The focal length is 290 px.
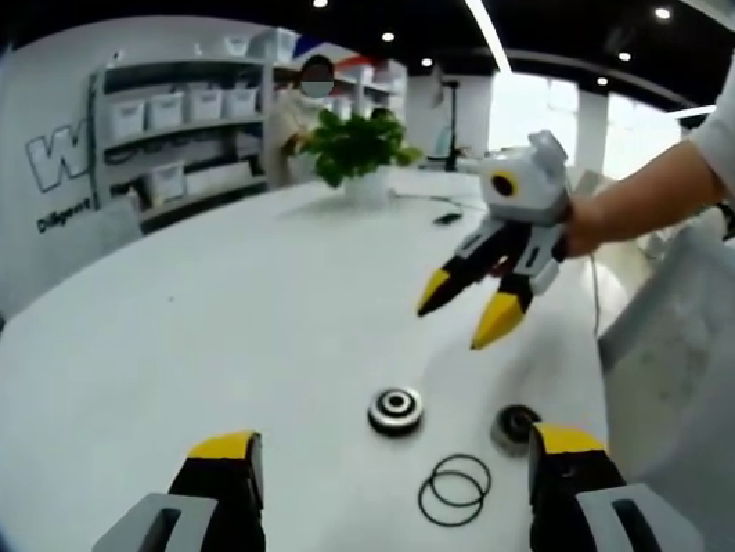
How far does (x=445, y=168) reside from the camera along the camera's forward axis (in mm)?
2084

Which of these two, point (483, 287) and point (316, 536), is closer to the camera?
point (316, 536)

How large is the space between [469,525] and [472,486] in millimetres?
31

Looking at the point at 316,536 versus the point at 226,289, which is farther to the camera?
the point at 226,289

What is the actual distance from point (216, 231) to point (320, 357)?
622mm

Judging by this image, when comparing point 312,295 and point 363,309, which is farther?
point 312,295

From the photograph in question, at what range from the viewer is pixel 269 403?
0.765 feet

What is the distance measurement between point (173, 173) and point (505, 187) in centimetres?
235.8

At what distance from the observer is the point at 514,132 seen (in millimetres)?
4076

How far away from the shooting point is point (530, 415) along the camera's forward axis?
18.4 cm

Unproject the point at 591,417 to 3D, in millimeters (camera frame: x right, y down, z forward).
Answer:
(203, 126, 187)

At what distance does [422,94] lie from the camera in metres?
4.33

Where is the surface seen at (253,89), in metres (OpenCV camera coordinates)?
(-0.966, -1.559, 1.960)

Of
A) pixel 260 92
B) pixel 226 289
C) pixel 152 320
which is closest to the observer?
pixel 152 320

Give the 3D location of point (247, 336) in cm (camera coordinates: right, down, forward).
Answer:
(-14.2, 6.9, 32.1)

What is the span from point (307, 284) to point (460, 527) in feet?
1.21

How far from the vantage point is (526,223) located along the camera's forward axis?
244 millimetres

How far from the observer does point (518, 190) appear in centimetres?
22.1

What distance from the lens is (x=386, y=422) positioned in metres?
0.20

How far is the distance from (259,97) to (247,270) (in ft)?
7.69

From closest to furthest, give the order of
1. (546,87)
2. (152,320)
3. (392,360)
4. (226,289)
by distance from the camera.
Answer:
(392,360), (152,320), (226,289), (546,87)

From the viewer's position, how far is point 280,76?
226.3 cm

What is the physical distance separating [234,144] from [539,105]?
4524mm
